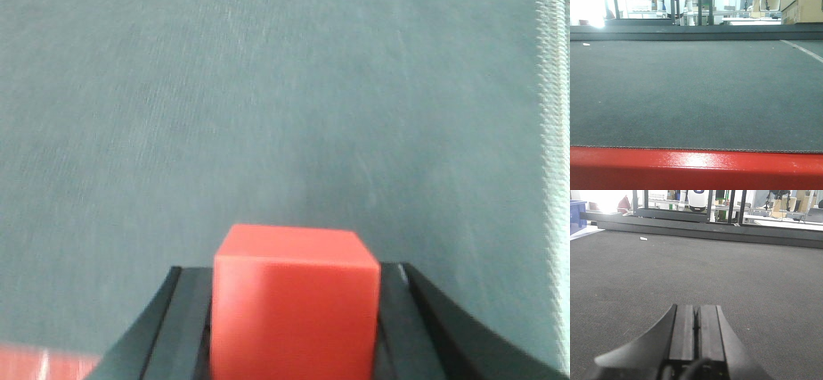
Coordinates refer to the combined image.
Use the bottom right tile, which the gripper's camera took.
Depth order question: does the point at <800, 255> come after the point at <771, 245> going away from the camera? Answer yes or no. no
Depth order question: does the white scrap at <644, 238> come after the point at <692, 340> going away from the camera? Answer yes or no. yes
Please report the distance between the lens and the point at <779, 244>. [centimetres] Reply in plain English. In this image, the depth of the point at <779, 244> is roughly 99.1 cm.
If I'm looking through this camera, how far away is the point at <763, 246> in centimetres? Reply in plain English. The camera sees the point at <763, 246> at a depth of 94.1 cm.
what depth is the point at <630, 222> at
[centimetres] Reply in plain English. Looking through the camera, the point at <630, 222> is about 103.7 cm away.
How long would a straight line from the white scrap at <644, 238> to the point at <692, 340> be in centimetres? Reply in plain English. The actual distance between the white scrap at <644, 238> and the point at <692, 340> is close to 88.1 cm.
